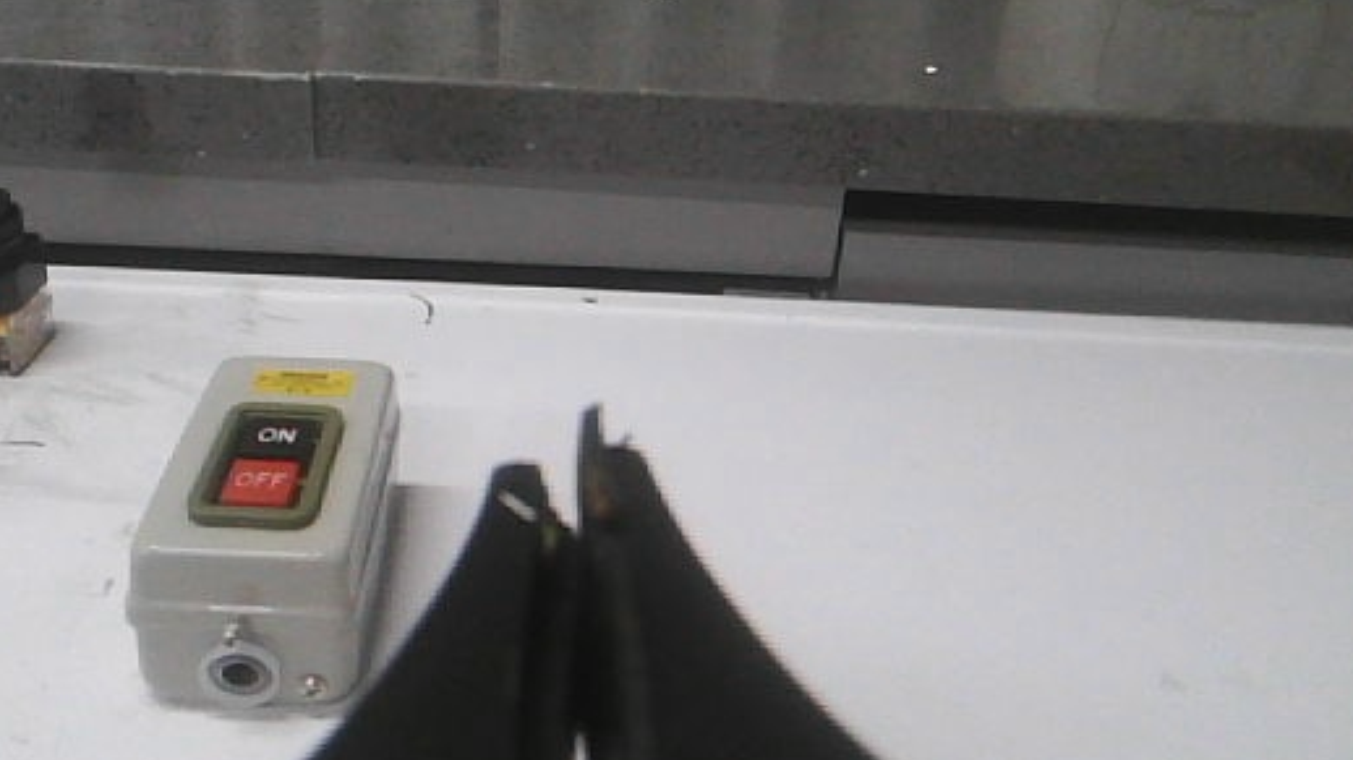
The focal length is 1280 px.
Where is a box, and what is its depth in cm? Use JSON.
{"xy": [265, 528], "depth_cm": 32.5}
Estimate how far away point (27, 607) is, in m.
0.37
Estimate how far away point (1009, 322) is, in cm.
54.1
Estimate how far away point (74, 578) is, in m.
0.38
